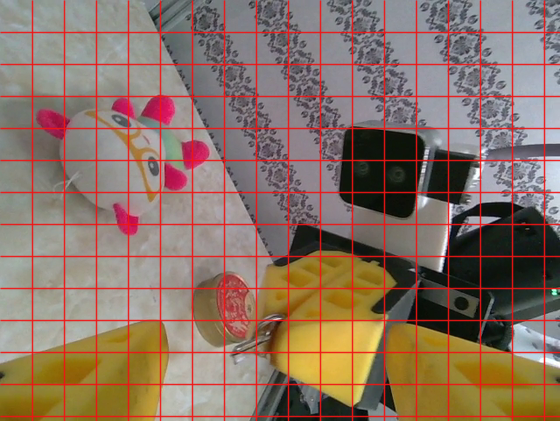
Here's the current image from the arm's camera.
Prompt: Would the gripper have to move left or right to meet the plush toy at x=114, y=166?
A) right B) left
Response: B

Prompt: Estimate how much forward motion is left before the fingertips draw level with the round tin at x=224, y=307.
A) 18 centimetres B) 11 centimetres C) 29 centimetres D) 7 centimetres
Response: C

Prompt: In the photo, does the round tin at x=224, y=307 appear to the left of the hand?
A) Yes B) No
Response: A

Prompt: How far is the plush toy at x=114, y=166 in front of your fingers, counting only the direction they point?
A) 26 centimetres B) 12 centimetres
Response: A

